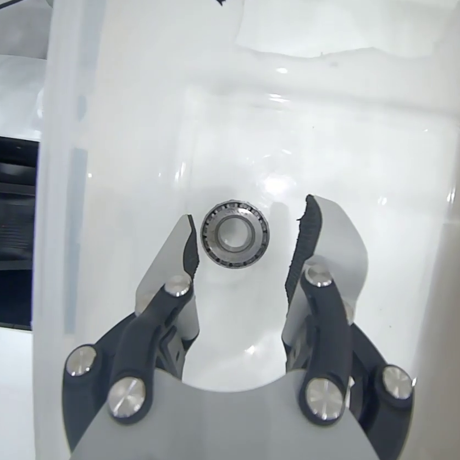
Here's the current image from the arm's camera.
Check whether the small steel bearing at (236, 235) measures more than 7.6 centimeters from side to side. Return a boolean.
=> False
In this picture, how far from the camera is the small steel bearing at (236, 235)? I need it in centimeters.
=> Around 15 centimeters.
